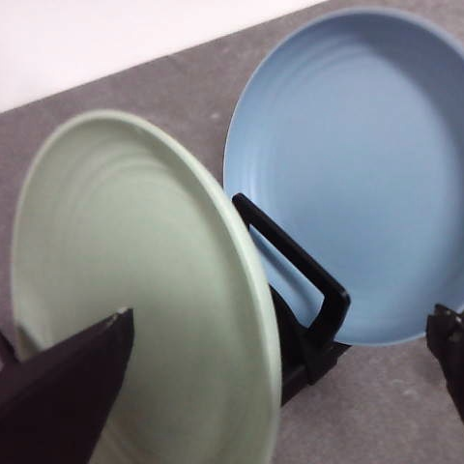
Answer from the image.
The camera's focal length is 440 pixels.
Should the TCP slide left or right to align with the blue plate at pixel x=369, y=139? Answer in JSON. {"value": "right"}
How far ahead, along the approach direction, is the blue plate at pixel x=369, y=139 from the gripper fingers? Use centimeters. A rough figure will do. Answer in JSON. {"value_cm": 17}
